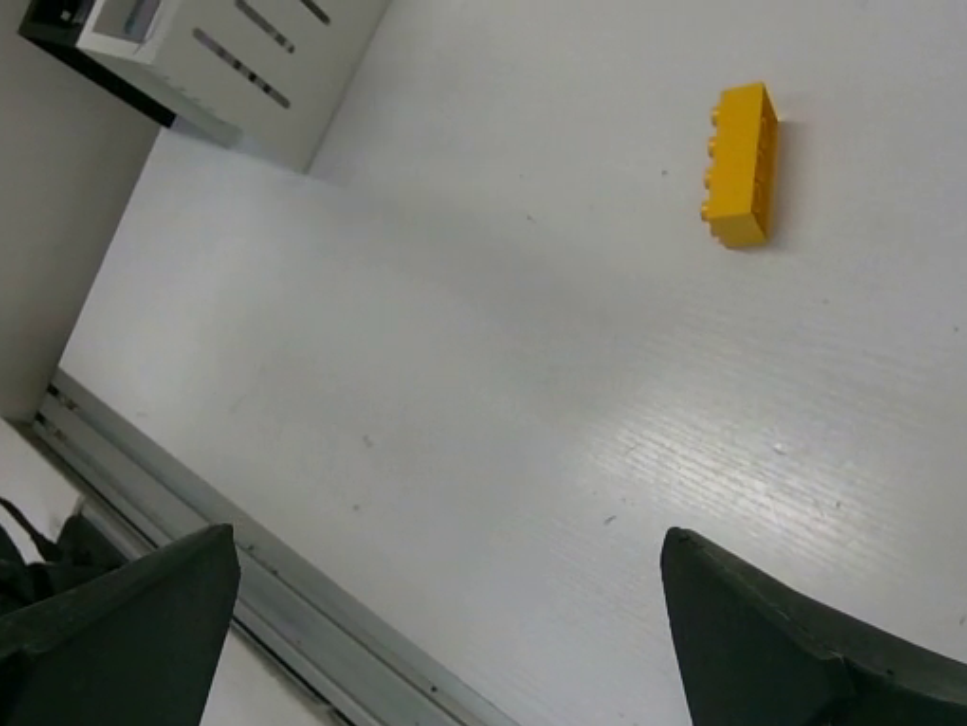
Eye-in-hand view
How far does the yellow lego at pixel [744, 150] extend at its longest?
70 mm
